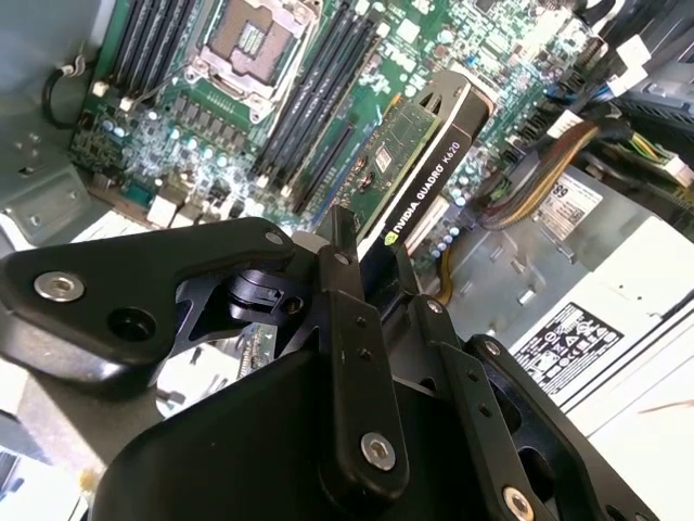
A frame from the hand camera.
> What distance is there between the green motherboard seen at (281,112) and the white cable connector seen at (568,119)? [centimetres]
21.1 cm
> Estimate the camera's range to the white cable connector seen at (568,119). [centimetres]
29.8 cm
